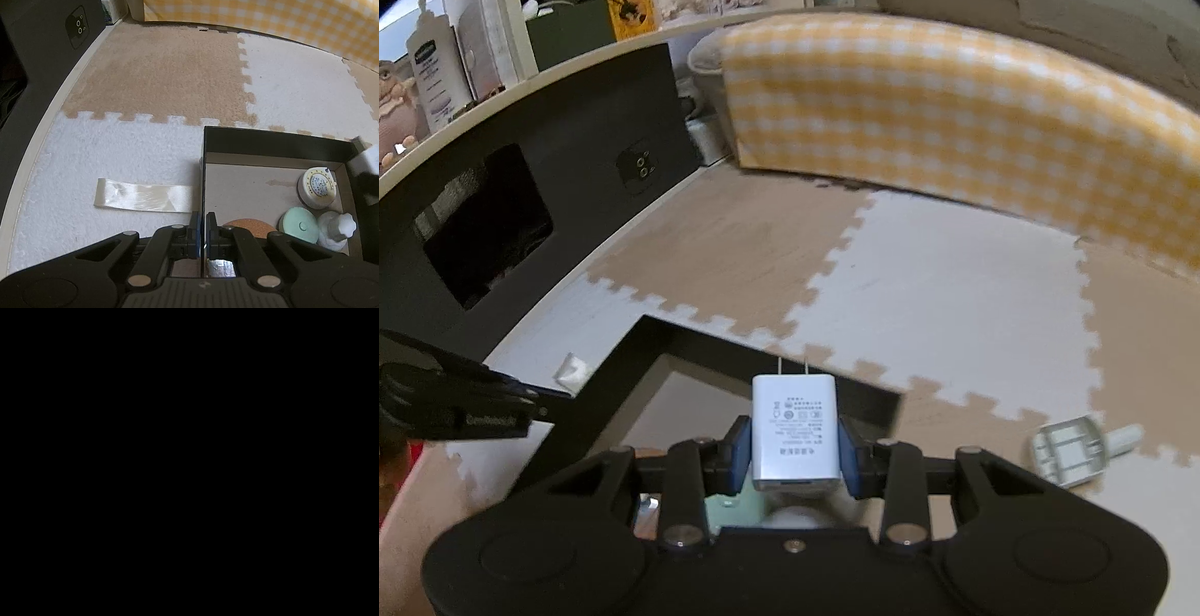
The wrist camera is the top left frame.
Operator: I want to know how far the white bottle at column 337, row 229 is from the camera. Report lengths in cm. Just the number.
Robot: 18.8
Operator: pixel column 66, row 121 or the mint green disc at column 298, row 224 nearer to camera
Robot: mint green disc at column 298, row 224
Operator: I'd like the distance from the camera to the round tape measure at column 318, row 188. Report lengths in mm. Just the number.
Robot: 228
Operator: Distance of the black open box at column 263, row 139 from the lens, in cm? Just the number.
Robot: 22.1
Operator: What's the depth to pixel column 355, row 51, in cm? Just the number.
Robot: 40.4
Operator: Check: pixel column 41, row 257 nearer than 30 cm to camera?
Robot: Yes
